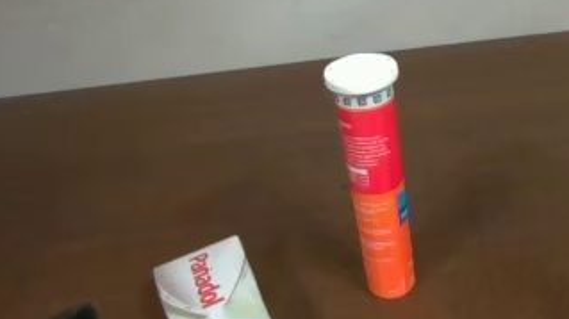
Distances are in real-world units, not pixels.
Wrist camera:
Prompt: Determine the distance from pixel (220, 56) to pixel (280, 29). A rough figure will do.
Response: Around 8 centimetres.

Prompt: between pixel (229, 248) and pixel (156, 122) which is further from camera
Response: Looks like pixel (156, 122).

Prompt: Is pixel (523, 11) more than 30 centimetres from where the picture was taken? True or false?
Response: True

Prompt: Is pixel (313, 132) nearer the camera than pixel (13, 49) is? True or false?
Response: True

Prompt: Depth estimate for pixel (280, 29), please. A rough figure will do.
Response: Its depth is about 63 centimetres.

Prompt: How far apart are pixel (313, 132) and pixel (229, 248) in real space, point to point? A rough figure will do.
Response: The distance is about 18 centimetres.

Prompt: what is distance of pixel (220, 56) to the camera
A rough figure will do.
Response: I'd estimate 66 centimetres.

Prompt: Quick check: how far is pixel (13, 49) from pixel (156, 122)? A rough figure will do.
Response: Roughly 22 centimetres.

